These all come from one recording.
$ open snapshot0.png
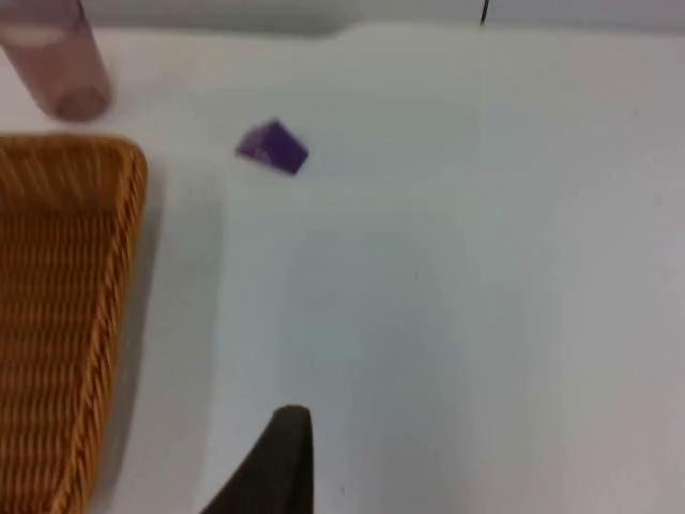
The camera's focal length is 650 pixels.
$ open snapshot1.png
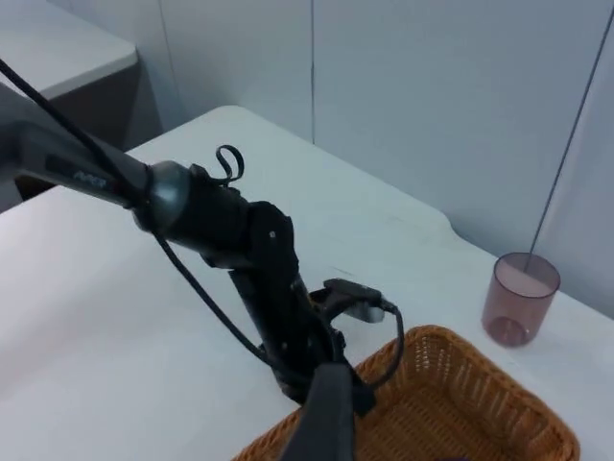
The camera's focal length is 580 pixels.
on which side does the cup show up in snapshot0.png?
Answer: left
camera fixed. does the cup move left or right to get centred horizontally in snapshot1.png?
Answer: left
